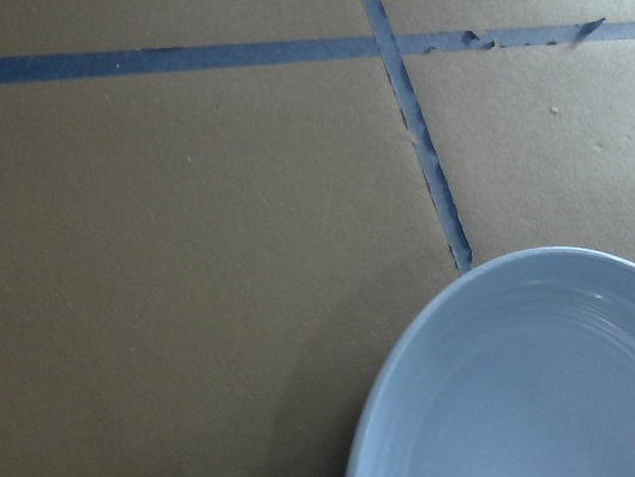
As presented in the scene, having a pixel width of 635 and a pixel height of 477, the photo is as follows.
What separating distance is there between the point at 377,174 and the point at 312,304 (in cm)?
6.1

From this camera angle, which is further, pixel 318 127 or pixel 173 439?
pixel 318 127

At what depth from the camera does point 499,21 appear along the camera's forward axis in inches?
10.77

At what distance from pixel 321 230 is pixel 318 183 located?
0.019m

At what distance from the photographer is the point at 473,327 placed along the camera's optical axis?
0.204 m

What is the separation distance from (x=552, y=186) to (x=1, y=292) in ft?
0.727

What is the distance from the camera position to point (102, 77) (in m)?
0.199

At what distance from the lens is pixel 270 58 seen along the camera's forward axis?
224mm

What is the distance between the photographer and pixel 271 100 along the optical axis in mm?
218

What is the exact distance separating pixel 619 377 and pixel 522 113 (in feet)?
0.405

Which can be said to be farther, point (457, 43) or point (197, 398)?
point (457, 43)

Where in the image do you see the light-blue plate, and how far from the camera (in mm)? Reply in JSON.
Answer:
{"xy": [541, 411], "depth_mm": 210}

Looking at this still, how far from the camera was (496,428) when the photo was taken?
0.202 metres

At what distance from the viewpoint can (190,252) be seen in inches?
7.47

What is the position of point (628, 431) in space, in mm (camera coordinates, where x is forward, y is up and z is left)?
(219, -77, -124)

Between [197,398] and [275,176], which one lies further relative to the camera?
[275,176]

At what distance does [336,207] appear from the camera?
21.3 cm

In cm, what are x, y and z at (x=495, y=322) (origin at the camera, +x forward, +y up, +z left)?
(21.0, -3.2, -6.7)
